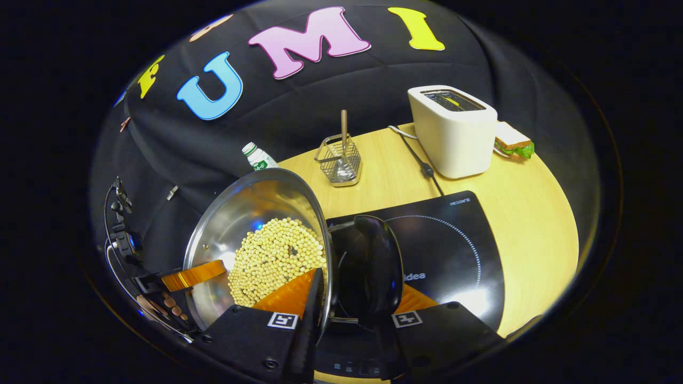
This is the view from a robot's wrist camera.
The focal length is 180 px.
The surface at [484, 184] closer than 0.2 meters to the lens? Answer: No.
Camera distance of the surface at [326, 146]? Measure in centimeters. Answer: Roughly 43.7 centimeters from the viewpoint.
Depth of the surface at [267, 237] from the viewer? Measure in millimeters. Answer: About 212 millimeters from the camera.
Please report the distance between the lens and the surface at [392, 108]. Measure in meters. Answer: Estimated at 0.584 meters.
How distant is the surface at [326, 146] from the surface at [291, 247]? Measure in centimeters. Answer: Around 33.3 centimeters, point to point.
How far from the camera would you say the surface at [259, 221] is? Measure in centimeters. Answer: Looks like 22.9 centimeters.
